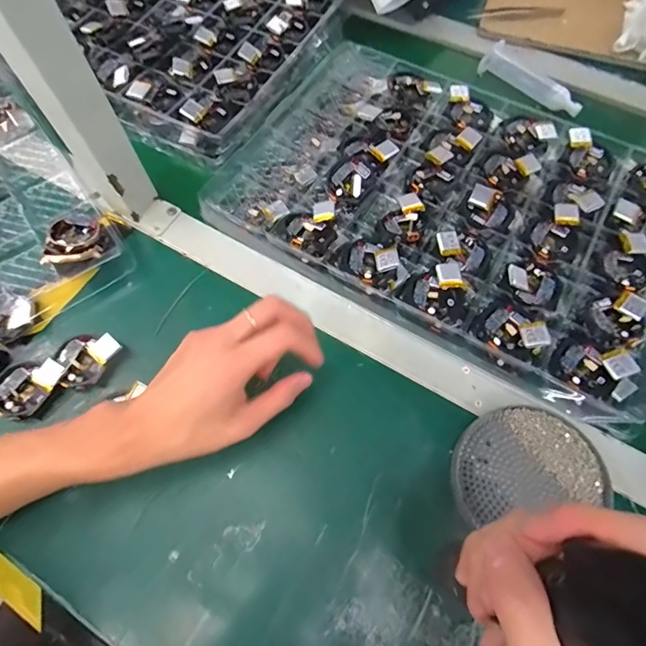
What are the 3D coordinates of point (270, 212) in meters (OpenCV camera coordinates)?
(-0.054, -0.113, 0.431)

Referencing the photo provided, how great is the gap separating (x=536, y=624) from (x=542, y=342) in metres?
0.239

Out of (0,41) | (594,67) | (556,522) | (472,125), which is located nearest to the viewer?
(556,522)

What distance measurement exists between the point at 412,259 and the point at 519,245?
0.108 metres

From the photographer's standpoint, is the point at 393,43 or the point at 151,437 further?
the point at 393,43

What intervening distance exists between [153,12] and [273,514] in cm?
63.0

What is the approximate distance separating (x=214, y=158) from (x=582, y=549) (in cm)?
47.0

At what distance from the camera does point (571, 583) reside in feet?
0.529

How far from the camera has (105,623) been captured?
297 millimetres

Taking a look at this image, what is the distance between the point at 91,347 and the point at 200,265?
12.3cm

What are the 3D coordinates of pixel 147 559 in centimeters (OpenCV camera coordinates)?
(-13.1, 17.7, 31.3)

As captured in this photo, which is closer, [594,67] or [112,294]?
[112,294]

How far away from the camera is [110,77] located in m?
0.505

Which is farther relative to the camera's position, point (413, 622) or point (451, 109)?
point (451, 109)

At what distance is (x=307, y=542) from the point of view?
0.319m

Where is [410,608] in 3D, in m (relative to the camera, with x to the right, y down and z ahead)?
(0.063, 0.205, 0.300)

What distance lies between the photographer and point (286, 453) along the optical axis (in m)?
0.347

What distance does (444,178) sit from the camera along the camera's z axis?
437mm

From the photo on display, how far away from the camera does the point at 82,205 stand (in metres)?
0.423

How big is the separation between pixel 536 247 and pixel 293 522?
0.333 metres

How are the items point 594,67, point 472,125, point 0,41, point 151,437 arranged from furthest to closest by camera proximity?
1. point 594,67
2. point 472,125
3. point 0,41
4. point 151,437

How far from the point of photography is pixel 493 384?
369mm

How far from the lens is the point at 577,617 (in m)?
0.154
